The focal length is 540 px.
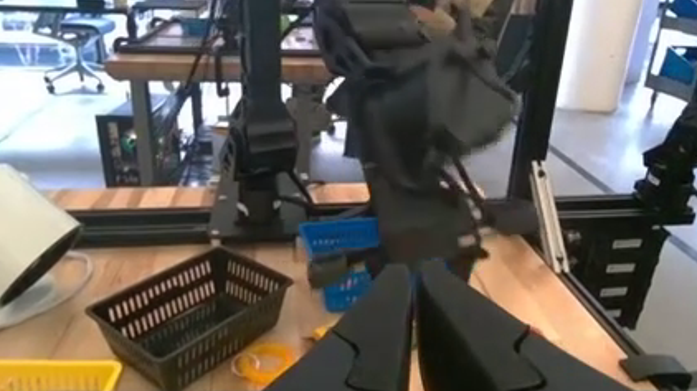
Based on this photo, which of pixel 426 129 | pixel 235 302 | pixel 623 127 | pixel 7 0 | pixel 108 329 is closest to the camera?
pixel 426 129

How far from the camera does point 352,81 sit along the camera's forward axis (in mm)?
395

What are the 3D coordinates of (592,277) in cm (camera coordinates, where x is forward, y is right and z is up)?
(79.1, 36.7, -12.5)

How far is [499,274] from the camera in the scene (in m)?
0.647

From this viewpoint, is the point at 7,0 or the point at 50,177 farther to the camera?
the point at 7,0

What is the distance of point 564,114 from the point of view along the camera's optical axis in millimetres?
4144

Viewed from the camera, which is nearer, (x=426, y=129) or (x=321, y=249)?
(x=426, y=129)

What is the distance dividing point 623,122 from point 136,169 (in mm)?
3472

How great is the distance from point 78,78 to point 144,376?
426.1cm

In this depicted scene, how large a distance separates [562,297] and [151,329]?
17.51 inches

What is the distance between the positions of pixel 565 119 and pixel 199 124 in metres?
2.750

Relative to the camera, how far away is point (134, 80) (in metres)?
1.834

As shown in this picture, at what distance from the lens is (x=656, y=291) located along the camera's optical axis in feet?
6.931

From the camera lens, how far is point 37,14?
11.810 ft

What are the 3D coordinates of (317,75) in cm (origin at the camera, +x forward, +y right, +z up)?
(189.9, -10.7, 42.7)

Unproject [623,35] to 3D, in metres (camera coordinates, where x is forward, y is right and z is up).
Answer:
(3.789, 2.001, 1.165)

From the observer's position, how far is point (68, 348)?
51.1 cm

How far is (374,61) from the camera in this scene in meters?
0.379

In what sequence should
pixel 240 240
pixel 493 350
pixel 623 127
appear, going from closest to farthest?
pixel 493 350
pixel 240 240
pixel 623 127

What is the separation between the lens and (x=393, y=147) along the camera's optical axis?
38.2cm

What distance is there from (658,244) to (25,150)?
3.372 metres

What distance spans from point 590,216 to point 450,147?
0.501 m
